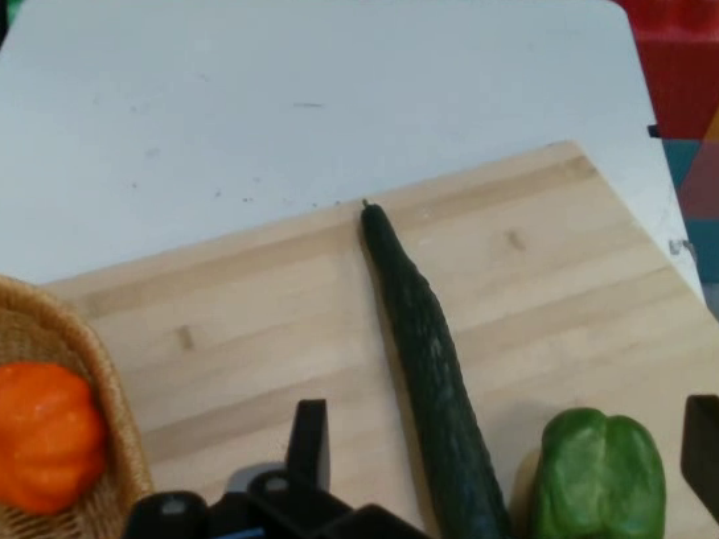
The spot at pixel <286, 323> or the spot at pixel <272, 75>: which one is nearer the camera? spot at pixel <286, 323>
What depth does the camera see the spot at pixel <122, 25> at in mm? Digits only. 787
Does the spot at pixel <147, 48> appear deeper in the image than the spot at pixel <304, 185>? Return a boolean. true
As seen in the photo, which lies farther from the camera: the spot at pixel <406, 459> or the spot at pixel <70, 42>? spot at pixel <70, 42>
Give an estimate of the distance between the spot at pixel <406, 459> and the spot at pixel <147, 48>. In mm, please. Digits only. 487
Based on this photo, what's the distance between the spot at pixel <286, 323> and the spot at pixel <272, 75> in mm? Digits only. 287
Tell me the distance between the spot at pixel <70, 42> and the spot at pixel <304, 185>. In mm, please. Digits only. 302
